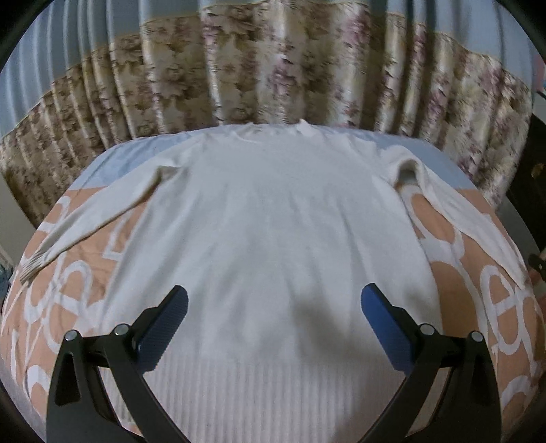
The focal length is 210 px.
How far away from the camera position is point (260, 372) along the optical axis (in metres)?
0.135

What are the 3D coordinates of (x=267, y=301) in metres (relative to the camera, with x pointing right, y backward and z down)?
(-0.006, -0.179, 0.070)

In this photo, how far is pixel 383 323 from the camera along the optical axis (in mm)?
81

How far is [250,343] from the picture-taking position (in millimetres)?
153

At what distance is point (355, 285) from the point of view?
0.186 m

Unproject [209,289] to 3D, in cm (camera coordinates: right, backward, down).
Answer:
(-6.1, -18.8, 6.2)

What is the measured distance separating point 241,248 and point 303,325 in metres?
0.104

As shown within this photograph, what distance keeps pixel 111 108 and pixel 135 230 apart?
706 mm

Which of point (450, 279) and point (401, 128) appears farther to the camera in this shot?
point (401, 128)

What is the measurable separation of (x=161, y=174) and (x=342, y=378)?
0.371 m

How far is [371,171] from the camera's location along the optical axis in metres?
0.315

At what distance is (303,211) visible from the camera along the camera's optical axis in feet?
0.851

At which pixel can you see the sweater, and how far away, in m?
[273,222], 0.249 m

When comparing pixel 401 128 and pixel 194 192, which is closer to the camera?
pixel 194 192

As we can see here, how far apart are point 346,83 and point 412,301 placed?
2.006 feet

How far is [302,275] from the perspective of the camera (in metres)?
0.198

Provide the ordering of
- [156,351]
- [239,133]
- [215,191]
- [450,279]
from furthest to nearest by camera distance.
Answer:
[239,133], [215,191], [450,279], [156,351]

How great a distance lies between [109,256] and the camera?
0.220 metres
